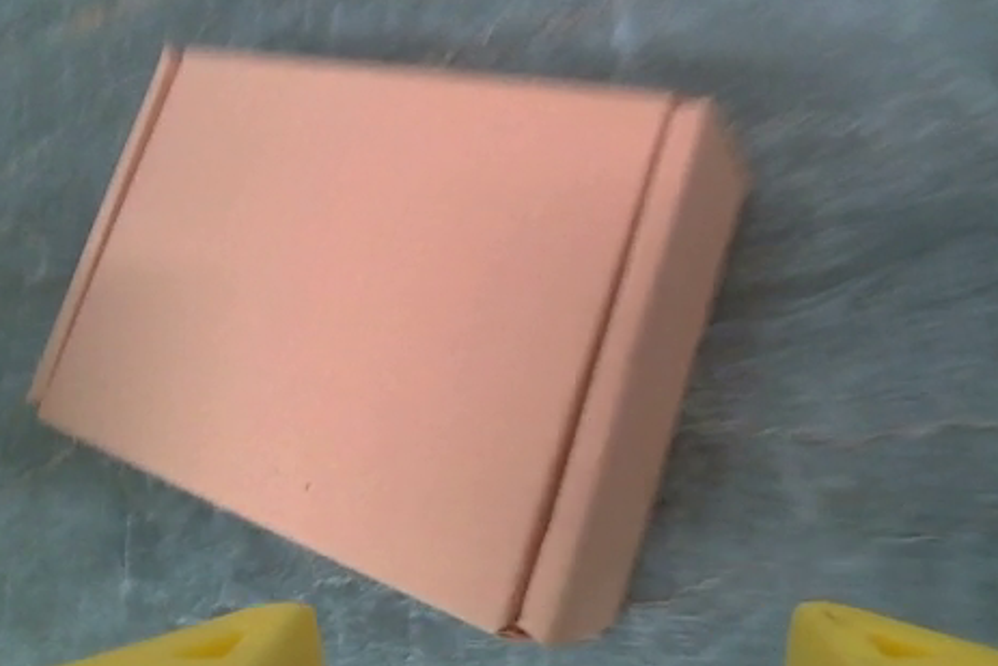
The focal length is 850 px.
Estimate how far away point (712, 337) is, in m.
0.18
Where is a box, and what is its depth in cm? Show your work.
Location: (384, 309)
Opposite edges: (311, 548), (457, 74)
Apparent size = √((457 - 311)² + (548 - 74)²) = 496 px
Real size ≈ 10.1 cm
Distance = focal length × real size / apparent size = 850 × 10.1 / 496 = 17.3 cm
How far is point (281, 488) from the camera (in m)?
0.17
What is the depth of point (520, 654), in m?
0.18
